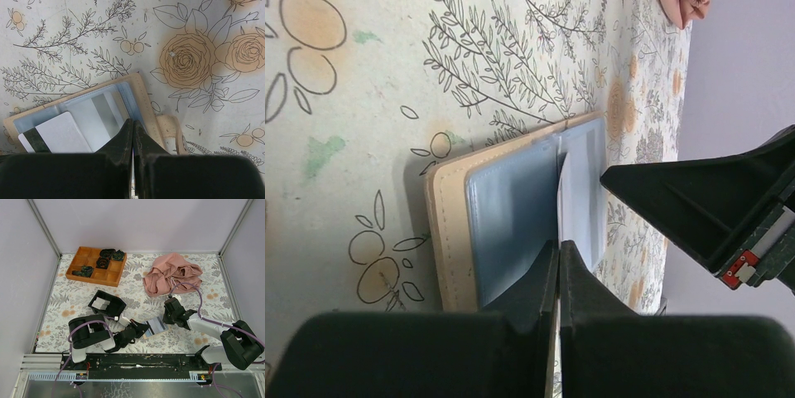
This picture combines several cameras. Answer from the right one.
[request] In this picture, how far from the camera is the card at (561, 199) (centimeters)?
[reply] Approx. 17.4 cm.
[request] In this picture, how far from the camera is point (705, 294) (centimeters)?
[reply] Approx. 60.0 cm.
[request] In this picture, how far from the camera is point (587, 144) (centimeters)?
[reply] Approx. 20.2 cm.
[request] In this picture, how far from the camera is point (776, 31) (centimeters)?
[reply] Approx. 54.9 cm.
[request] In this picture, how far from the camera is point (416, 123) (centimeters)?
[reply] Approx. 10.2 cm.
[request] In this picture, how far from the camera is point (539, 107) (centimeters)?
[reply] Approx. 16.1 cm.
